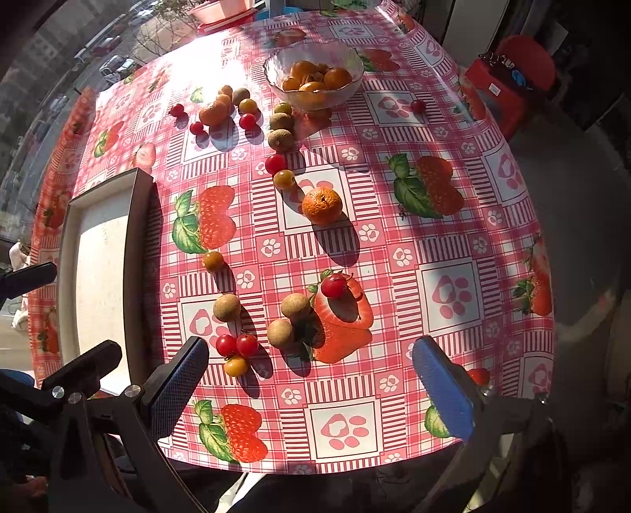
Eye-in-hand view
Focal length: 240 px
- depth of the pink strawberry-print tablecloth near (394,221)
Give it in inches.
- 9.0 in
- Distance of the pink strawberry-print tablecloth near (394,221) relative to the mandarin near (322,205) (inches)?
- 3.1 in
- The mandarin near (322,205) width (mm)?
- 38 mm
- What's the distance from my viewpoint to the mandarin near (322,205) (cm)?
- 20.7 cm
